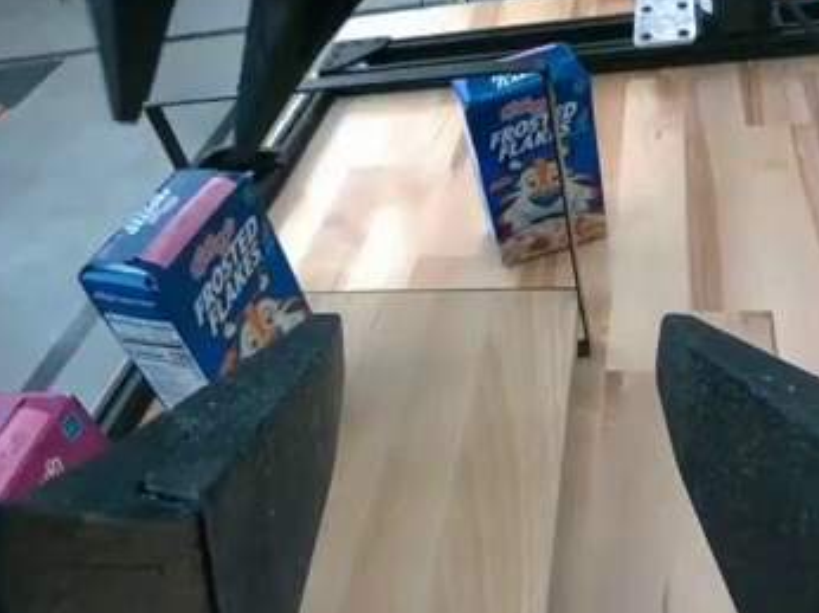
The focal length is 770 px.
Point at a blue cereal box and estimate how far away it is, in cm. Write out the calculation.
Pixel: (192, 287)
Endpoints: (111, 331), (270, 228)
Apparent span = √((270 - 111)² + (331 - 228)²) = 189 px
True span ≈ 8.0 cm
Distance from the camera = focal length · true span / apparent span = 770 · 8.0 / 189 = 32.6 cm
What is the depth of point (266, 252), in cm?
35.4
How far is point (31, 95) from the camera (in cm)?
329.9
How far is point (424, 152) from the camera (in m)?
0.62
